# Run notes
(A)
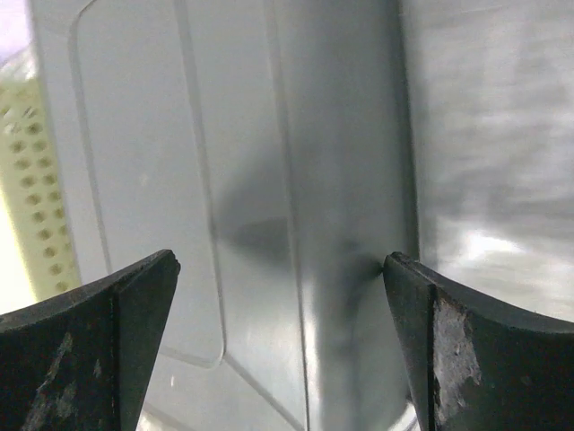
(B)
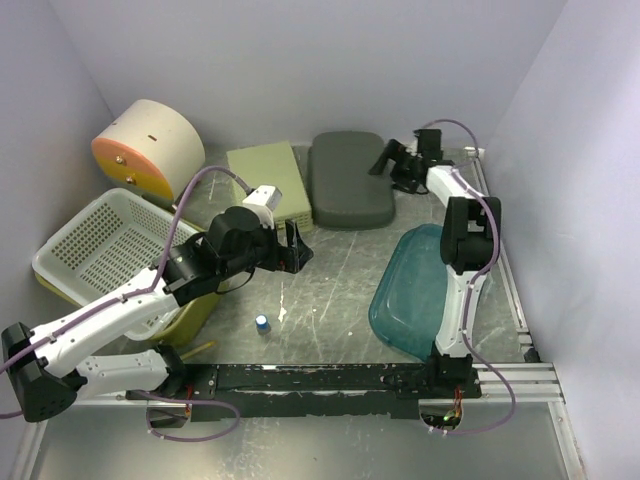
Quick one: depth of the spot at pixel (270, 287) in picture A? roughly 0.154 m
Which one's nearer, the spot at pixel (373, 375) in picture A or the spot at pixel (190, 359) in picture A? the spot at pixel (373, 375) in picture A
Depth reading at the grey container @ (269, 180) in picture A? roughly 0.143 m
